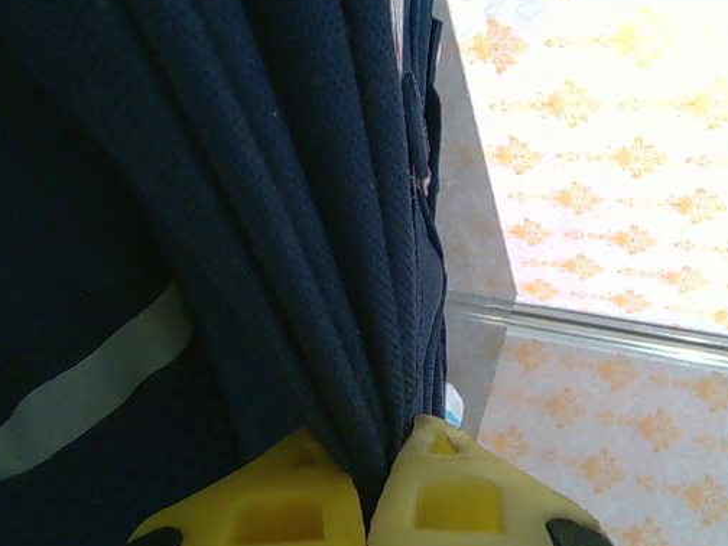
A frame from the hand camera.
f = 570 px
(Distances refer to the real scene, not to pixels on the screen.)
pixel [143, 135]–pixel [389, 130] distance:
3.0 cm
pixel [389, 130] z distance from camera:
7.3 cm
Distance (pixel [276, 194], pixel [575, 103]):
53.9 cm
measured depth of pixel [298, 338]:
7.1 cm
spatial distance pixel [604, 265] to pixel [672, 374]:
19.7 cm
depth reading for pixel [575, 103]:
53.5 cm
